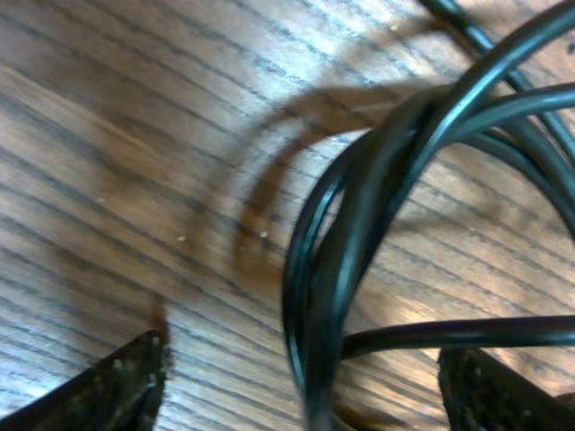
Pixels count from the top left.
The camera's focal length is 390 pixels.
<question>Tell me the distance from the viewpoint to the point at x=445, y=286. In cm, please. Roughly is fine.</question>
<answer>The point at x=445, y=286 sits about 11 centimeters away.</answer>
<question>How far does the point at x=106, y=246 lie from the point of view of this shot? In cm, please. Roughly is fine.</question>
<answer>It's 9 centimeters away.</answer>
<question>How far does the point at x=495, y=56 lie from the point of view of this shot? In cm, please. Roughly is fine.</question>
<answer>8 centimeters or so.</answer>
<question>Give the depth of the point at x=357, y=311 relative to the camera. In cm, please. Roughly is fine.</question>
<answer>It's roughly 11 centimeters from the lens.</answer>
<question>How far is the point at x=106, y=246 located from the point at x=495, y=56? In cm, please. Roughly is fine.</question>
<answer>roughly 9 centimeters</answer>
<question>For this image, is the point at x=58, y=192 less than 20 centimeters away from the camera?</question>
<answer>yes</answer>
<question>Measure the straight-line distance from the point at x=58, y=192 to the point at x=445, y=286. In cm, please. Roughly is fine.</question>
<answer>My estimate is 10 centimeters.</answer>
